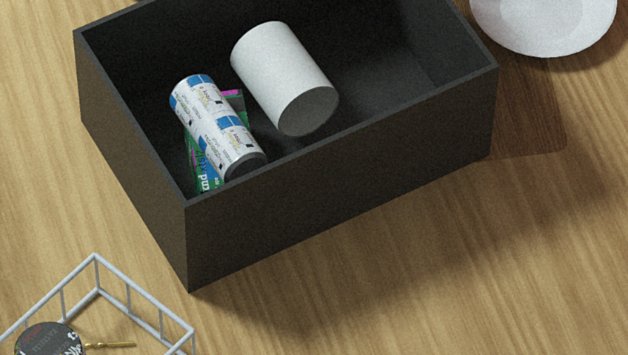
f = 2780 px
Is the can at 216,128 in excess of 4 metres from the lens? (yes/no) no
Give me the range from the camera to the spot at 77,268. Report lengths in m. Tell me briefly. The depth is 2.93 metres.
Estimate how far from the lens the mug at 284,79 is. Report lengths in m. Tell me briefly. 3.02 metres from the camera.
